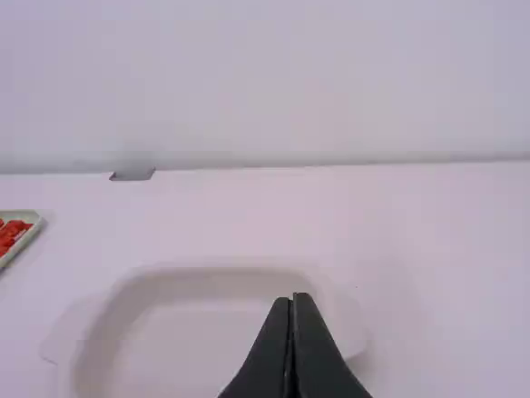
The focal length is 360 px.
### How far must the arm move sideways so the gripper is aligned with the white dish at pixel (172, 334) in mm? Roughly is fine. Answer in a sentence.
I need to move sideways to line up with the white dish at pixel (172, 334), and the move is 106 mm left.

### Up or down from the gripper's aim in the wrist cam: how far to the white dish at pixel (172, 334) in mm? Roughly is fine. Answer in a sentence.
In gripper coordinates, the vertical delta from the gripper's pointing axis to the white dish at pixel (172, 334) is 182 mm down.

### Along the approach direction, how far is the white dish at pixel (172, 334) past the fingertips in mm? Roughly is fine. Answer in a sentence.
Only counting the approach direction, the white dish at pixel (172, 334) is forward of the fingertip plane by 151 mm.

